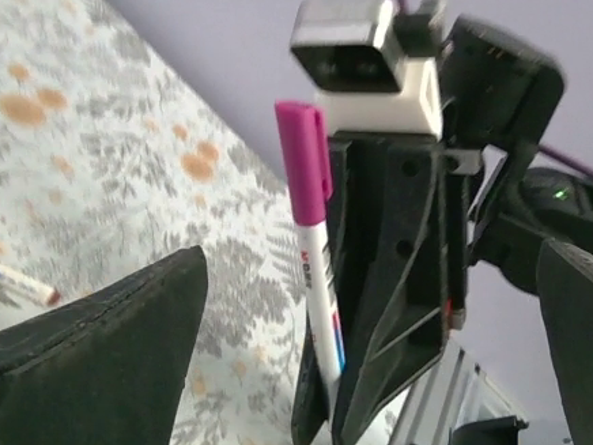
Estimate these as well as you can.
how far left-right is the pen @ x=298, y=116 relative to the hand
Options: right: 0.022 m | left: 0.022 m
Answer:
left: 0.022 m
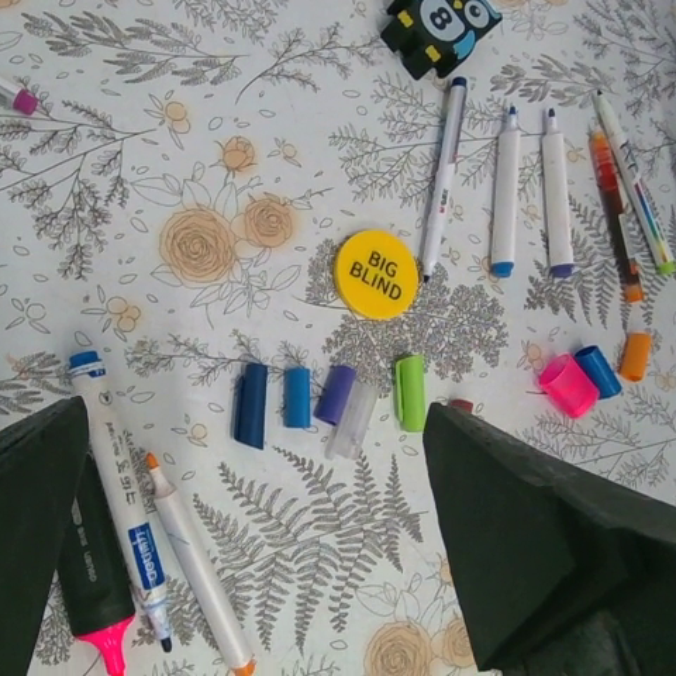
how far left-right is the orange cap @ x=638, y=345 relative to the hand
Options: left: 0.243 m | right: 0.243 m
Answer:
right: 0.243 m
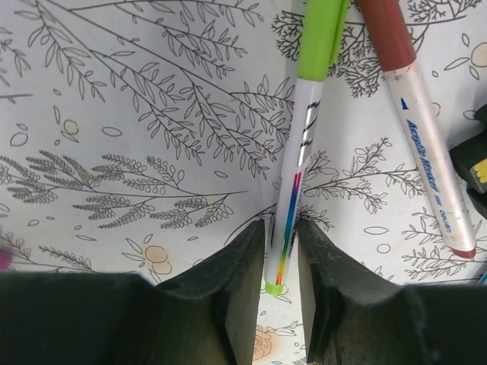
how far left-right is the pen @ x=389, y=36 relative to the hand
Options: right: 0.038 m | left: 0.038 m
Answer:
right: 0.038 m
